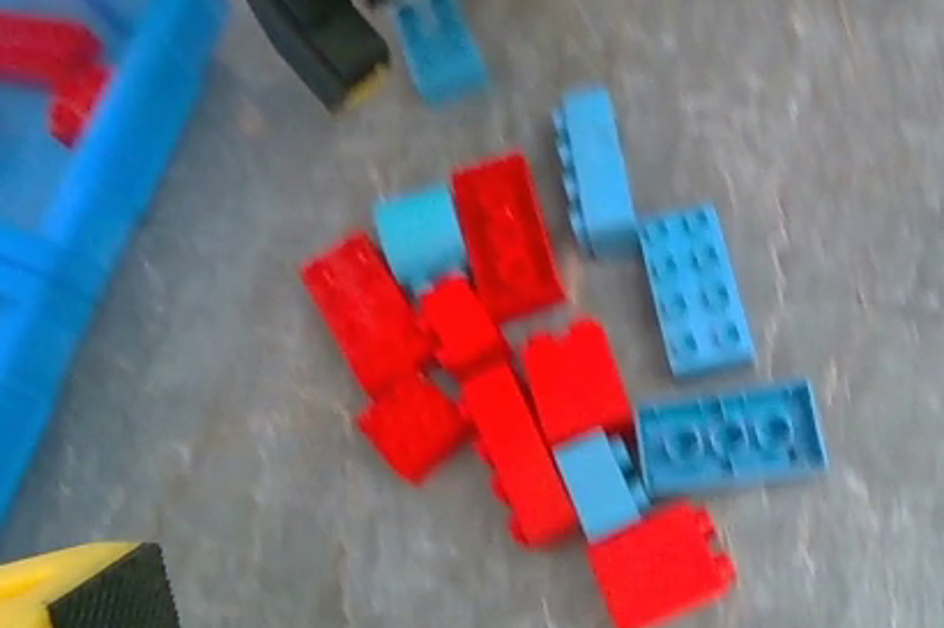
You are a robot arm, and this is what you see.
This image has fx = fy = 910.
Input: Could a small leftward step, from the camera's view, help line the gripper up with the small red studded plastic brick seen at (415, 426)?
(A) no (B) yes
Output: (B)
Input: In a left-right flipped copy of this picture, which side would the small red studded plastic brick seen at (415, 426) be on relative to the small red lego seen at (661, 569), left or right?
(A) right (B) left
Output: (A)
